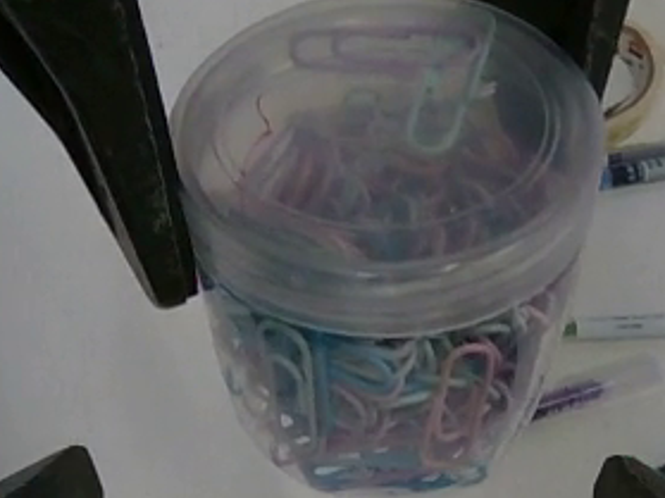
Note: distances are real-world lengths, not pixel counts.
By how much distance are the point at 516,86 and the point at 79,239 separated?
315mm

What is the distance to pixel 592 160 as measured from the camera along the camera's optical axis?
125mm

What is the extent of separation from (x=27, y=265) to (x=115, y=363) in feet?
0.201

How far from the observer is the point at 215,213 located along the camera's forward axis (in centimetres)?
12.3

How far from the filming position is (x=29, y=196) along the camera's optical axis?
1.403 feet

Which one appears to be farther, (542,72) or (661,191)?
(661,191)

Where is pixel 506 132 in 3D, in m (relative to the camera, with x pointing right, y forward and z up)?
(0.024, 0.128, 0.016)

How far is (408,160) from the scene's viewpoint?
12.7 centimetres

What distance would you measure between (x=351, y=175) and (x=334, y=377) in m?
0.027

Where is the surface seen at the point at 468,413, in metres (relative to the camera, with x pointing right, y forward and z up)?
(0.020, 0.134, -0.024)

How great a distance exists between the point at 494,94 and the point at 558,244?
0.98 inches

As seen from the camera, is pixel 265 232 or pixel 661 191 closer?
pixel 265 232

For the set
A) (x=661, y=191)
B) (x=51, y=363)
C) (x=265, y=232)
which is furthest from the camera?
(x=661, y=191)

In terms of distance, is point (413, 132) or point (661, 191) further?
point (661, 191)

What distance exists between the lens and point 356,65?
140 millimetres

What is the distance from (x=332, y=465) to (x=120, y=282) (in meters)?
0.281

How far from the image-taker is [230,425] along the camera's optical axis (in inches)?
14.76

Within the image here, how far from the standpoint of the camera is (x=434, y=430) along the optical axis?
13.5 cm

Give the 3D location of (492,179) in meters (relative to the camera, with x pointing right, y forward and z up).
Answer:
(0.021, 0.123, 0.009)

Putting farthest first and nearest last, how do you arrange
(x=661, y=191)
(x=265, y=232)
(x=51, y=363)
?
1. (x=661, y=191)
2. (x=51, y=363)
3. (x=265, y=232)

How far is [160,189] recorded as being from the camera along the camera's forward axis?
0.398ft

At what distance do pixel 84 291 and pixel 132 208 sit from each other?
293 millimetres

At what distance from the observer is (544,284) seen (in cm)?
12.3
